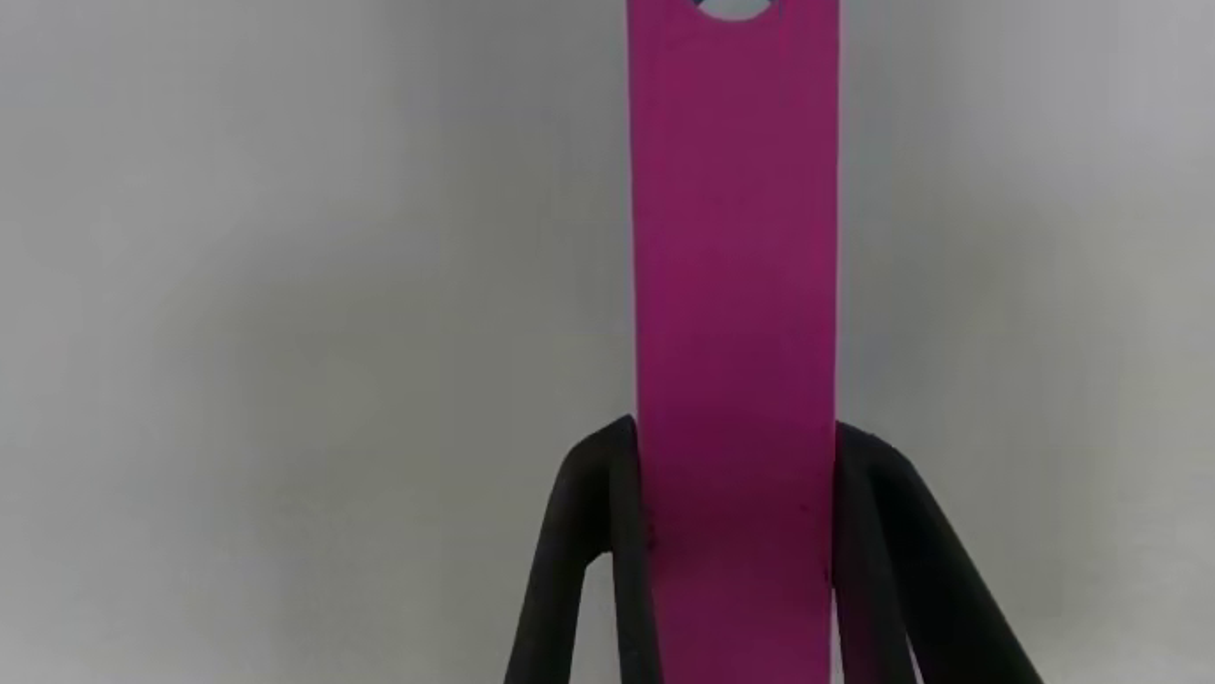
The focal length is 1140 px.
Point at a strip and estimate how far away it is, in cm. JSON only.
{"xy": [733, 235], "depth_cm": 10.6}
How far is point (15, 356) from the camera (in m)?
0.145
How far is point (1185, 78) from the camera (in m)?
0.135
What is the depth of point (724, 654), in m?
0.119
